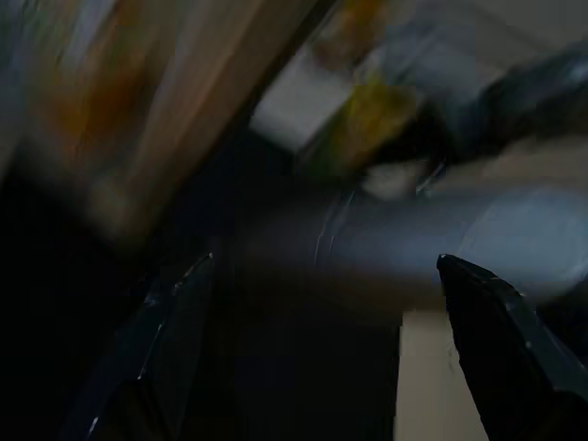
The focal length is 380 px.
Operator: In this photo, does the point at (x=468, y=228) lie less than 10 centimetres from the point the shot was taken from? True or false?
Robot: false
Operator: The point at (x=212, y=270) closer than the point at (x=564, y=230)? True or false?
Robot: true
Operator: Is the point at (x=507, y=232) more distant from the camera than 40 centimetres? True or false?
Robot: false
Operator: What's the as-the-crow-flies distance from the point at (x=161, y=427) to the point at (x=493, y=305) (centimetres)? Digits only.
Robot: 7.2
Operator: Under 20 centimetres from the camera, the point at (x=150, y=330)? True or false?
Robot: true
